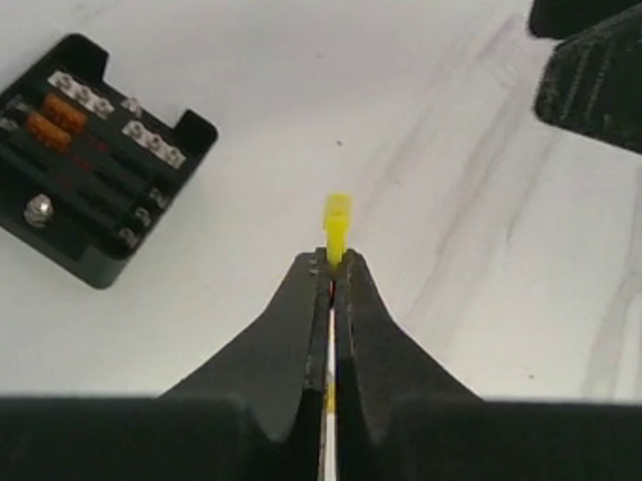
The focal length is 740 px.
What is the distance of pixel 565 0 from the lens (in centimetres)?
18.0

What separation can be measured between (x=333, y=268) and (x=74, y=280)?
8.43 inches

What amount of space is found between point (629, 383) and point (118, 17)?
1.186 feet

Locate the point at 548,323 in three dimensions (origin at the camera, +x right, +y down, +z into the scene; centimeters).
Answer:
(13.3, 4.8, 43.5)

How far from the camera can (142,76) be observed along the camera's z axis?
383 mm

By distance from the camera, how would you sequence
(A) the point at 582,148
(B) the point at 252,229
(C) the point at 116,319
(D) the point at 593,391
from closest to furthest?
(C) the point at 116,319, (B) the point at 252,229, (D) the point at 593,391, (A) the point at 582,148

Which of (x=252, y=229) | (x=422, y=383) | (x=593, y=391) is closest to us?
(x=422, y=383)

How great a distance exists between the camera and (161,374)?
1.047 feet

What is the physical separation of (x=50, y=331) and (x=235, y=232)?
0.10 meters

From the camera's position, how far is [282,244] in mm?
376

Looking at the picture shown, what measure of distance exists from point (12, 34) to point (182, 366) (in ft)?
0.61

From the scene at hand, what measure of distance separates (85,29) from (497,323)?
0.899ft

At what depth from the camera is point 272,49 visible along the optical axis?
434mm

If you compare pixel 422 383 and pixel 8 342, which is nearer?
pixel 422 383

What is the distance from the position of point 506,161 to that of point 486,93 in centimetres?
5.6

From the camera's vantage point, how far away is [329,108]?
43.3 cm

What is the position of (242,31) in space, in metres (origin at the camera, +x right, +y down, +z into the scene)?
(-0.046, -0.124, 0.430)

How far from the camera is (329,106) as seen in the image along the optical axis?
434 mm

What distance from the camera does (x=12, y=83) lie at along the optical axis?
1.034 ft

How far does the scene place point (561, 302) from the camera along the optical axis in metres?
0.45

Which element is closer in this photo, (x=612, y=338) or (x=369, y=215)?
(x=369, y=215)

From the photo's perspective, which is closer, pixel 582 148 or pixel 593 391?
pixel 593 391

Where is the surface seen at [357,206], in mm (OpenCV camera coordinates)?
(20, -19, 409)
